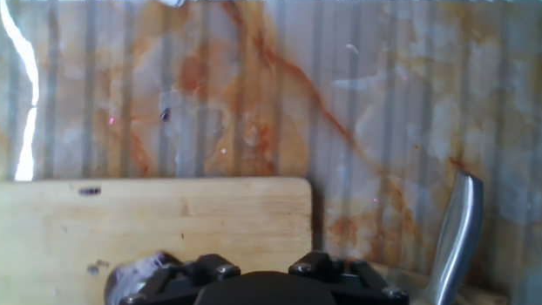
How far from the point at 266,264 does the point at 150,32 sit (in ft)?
0.893

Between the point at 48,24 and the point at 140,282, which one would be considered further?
the point at 48,24

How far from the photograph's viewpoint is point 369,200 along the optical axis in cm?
42.6

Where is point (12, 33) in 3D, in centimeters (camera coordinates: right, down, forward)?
(-27.3, -12.6, 41.6)

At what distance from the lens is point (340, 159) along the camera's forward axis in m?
0.424

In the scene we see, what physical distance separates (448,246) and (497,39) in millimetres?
234

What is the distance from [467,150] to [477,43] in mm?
114

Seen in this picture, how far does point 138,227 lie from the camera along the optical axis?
1.328 ft

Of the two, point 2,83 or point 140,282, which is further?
point 2,83

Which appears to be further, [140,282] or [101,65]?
[101,65]

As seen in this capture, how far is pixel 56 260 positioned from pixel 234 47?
0.287m

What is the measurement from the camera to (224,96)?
421 millimetres

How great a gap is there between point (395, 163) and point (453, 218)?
0.320 feet

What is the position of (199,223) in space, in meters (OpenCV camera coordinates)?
(-0.073, 0.073, 0.405)

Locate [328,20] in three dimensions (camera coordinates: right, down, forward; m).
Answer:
(0.062, -0.141, 0.419)

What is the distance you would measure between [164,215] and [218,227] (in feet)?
0.186

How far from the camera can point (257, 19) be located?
0.418 m

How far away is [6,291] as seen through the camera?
0.406 meters

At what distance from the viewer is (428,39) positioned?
42.0 centimetres

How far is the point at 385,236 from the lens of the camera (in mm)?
427

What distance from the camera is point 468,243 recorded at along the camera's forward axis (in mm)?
331
